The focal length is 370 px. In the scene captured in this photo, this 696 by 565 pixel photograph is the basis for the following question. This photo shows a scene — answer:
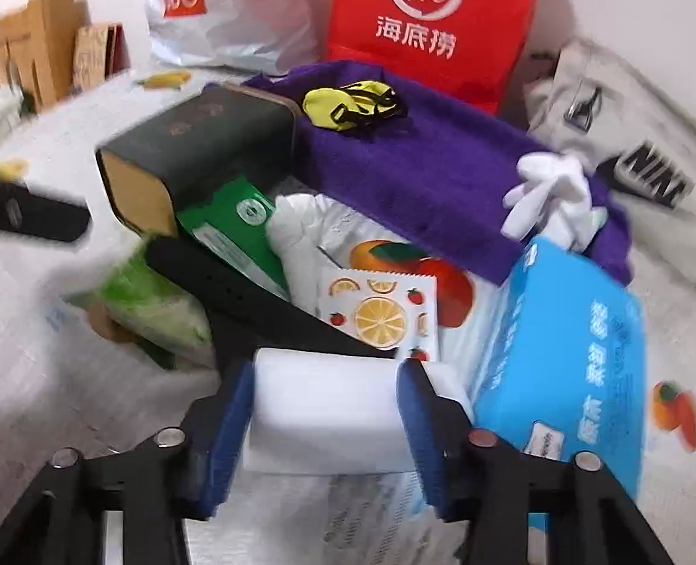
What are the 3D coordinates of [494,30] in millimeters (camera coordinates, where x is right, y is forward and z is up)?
(159, 298, 263)

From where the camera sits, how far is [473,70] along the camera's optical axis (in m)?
0.340

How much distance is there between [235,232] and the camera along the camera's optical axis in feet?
0.618

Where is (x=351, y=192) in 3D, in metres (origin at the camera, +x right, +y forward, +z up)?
(0.003, 0.254, 0.063)

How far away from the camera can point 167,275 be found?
163 mm

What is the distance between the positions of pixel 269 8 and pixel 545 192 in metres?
0.362

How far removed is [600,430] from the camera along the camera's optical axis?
11.3 centimetres

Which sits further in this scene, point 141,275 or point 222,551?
point 141,275

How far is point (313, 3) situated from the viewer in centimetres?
42.4

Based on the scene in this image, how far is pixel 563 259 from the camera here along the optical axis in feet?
0.584

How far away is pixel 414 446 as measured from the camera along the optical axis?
0.094 meters

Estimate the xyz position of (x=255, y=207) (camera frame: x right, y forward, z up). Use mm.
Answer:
(-53, 203, 43)

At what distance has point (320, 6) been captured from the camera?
16.31 inches

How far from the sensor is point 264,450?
0.115 meters

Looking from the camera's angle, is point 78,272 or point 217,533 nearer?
point 217,533

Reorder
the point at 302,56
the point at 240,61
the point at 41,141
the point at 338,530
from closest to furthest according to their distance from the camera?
the point at 338,530
the point at 41,141
the point at 240,61
the point at 302,56

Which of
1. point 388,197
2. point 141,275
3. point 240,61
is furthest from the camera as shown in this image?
point 240,61

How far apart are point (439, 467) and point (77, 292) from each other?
0.689 feet

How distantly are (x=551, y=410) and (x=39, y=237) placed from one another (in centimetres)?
19.6

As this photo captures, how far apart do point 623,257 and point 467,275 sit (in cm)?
14.3

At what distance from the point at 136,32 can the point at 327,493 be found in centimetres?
87.9

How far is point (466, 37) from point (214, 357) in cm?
38.8

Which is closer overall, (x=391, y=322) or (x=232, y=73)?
(x=391, y=322)
